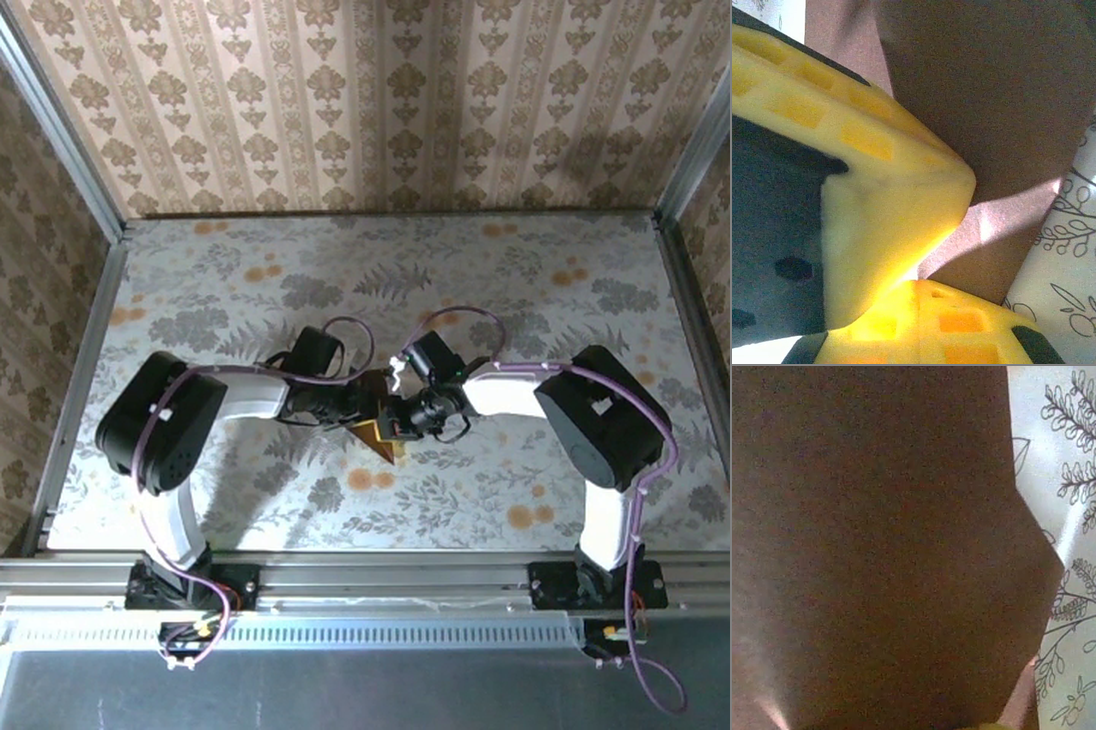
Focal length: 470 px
the depth at point x=994, y=586?
=> 8.7 cm
please estimate depth for the sheet at x=823, y=505
=> 6.6 cm
depth from camera for point x=854, y=705
=> 7.3 cm
Give me the range from the camera to point x=863, y=684.
=> 7.3 cm
How far into the scene is point x=893, y=387, counting from the camera?
=> 6.9 cm
Measure the sheet at x=823, y=505 to point x=994, y=586, straight line.
=> 3.7 cm
